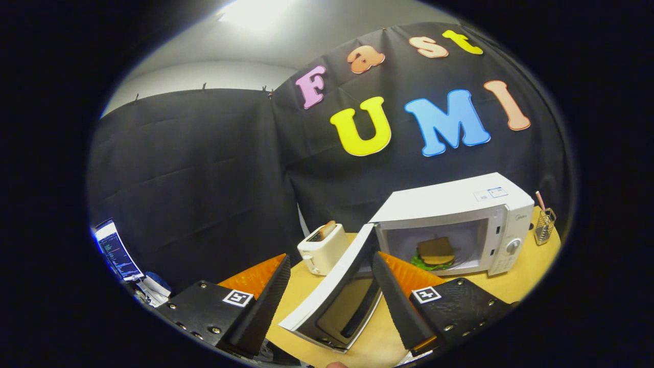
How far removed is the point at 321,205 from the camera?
3.473ft

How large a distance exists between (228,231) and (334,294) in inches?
32.10

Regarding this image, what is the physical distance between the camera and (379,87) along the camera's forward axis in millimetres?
672

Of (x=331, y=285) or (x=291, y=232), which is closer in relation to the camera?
(x=331, y=285)

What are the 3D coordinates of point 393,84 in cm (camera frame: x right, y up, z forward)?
(30.4, 60.4, 62.3)

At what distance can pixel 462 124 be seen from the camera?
0.502 meters

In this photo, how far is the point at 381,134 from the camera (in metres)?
0.747

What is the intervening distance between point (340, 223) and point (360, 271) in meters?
0.753

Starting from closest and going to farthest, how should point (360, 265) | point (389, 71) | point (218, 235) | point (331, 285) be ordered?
1. point (331, 285)
2. point (360, 265)
3. point (389, 71)
4. point (218, 235)

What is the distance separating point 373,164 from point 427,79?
1.926ft

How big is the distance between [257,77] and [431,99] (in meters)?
1.575

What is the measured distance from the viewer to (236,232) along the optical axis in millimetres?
795

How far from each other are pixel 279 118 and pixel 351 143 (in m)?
0.620

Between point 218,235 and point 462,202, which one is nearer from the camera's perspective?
point 462,202

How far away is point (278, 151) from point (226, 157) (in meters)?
0.378

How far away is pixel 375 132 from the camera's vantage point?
30.00 inches

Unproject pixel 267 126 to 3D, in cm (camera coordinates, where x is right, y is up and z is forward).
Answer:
(-45.3, 52.0, 104.2)

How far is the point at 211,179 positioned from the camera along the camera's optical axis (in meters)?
0.739

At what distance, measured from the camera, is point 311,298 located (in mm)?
175

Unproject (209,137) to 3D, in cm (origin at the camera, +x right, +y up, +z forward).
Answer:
(-71.6, 35.5, 73.8)

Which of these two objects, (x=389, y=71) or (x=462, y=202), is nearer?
(x=462, y=202)

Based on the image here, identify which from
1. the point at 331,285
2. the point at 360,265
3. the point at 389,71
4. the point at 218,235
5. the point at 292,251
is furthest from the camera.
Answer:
the point at 292,251

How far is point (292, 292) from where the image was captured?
0.498 m
